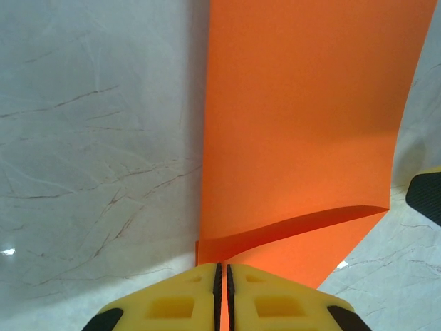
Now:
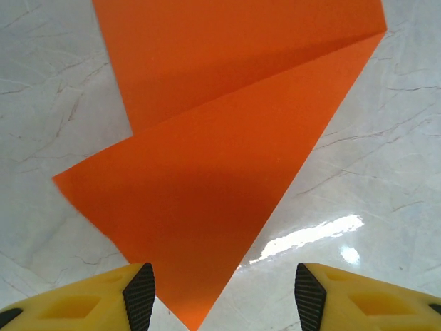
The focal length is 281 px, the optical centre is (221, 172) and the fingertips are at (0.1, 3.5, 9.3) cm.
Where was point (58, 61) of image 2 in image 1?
[120, 164]
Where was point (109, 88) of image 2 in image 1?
[175, 204]
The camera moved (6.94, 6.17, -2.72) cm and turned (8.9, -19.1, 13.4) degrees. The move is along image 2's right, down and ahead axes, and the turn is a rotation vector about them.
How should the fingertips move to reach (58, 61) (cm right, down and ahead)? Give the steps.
Match in image 1: (120, 164)
Lens distortion: small
Without the rotation = (120, 164) rotated by (-8.9, 19.1, -13.4) degrees = (222, 219)
Parallax in x = 222 - 58 = 164 px
Pixels from centre = 222 - 221 = 1 px
Depth = (focal length × move right - pixels from centre × move ahead) / parallax = (281 × 6.94 - 1 × (-2.72)) / 164 = (1950.14 - (-2.72)) / 164 = 1952.86 / 164 = 11.9 cm
Right of the camera = (x - centre x) × depth / focal length = (58 - 221) × 11.9 / 281 = -6.9 cm
Down from the camera = (y - centre y) × depth / focal length = (61 - 172) × 11.9 / 281 = -4.7 cm
Offset = (right, down, depth) - fingertips = (-6.9, -4.7, 11.9) - (0.1, 3.5, 9.3) = (-7.0, -8.2, 2.6) cm
Between the fingers? no
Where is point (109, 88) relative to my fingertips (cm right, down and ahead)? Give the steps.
Match in image 1: (175, 204)
Lens distortion: small
Without the rotation = (175, 204) rotated by (-8.9, 19.1, -13.4) degrees = (283, 249)
Parallax in x = 283 - 109 = 174 px
Pixels from centre = 283 - 221 = 62 px
Depth = (focal length × move right - pixels from centre × move ahead) / parallax = (281 × 6.94 - 62 × (-2.72)) / 174 = (1950.14 - (-168.64)) / 174 = 2118.78 / 174 = 12.2 cm
Right of the camera = (x - centre x) × depth / focal length = (109 - 221) × 12.2 / 281 = -4.9 cm
Down from the camera = (y - centre y) × depth / focal length = (88 - 172) × 12.2 / 281 = -3.6 cm
Offset = (right, down, depth) - fingertips = (-4.9, -3.6, 12.2) - (0.1, 3.5, 9.3) = (-5.0, -7.1, 2.9) cm
Between the fingers? no
